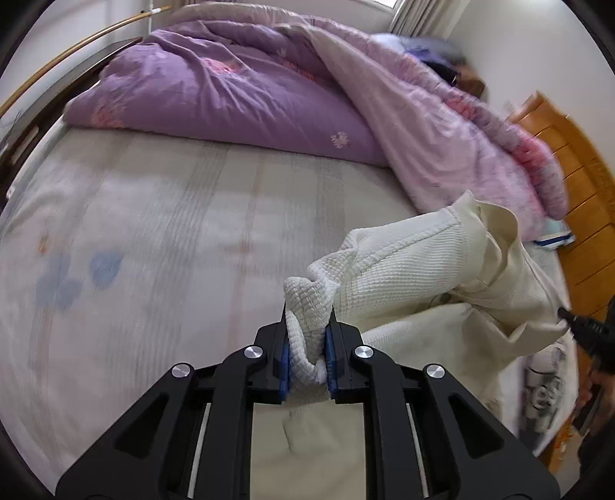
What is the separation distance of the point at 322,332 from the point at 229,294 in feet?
0.58

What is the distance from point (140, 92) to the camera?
0.934 feet

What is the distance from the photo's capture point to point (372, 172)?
1.420 feet

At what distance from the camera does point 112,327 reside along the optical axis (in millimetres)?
191

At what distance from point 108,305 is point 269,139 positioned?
0.35 m

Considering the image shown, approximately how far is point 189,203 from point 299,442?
332mm

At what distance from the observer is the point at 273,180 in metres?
0.35

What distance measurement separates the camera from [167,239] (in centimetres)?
26.3

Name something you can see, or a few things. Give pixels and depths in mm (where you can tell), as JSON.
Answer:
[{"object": "large cream waffle-knit garment", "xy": [415, 265], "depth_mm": 140}, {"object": "wooden headboard", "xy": [576, 192]}, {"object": "pale printed bedsheet", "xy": [153, 238], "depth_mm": 257}]

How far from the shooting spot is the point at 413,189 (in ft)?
1.38

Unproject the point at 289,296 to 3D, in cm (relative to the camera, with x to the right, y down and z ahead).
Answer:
(-0.9, 2.5, 11.9)

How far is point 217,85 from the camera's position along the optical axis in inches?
12.87

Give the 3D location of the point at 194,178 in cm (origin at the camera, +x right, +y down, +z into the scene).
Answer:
(-16.9, -10.4, 31.4)

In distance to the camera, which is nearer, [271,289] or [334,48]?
[271,289]

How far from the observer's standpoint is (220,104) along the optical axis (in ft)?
1.07

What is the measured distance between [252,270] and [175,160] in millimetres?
224

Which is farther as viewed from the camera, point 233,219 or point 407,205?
point 407,205

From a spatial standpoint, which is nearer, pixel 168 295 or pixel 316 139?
pixel 168 295
